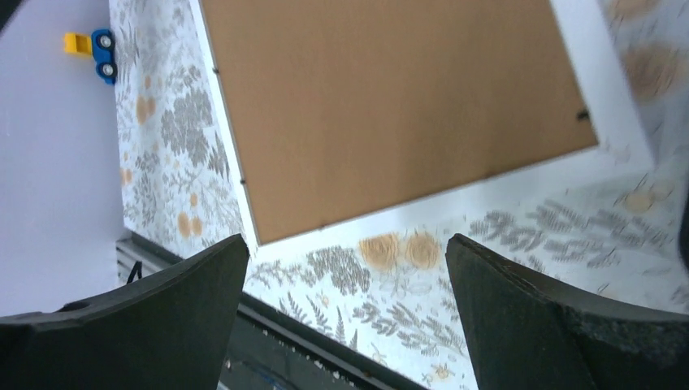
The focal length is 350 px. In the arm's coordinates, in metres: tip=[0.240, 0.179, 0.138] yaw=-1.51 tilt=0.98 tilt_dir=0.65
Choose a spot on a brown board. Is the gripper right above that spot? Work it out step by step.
Brown board: pixel (400, 97)
Where the gripper would land: (467, 207)
Offset right in the image ≈ -0.044 m
Offset up in the image ≈ 0.079 m
Image right, in the arm's axes = (cos(yaw), sin(yaw)) = (cos(-1.51), sin(-1.51)) = (0.061, -0.998)
Image up, in the arm's axes = (-sin(yaw), cos(yaw)) = (0.998, 0.061)
Move = offset right × image right + offset up × image up = -0.044 × (0.061, -0.998) + 0.079 × (0.998, 0.061) = (0.076, 0.049) m
Target = tip + move = (0.240, 0.179) + (0.076, 0.049) = (0.316, 0.228) m
Distance to move = √(0.076² + 0.049²) = 0.090 m
Lined up (within 0.02 m)? 0.090 ≥ 0.02, so no
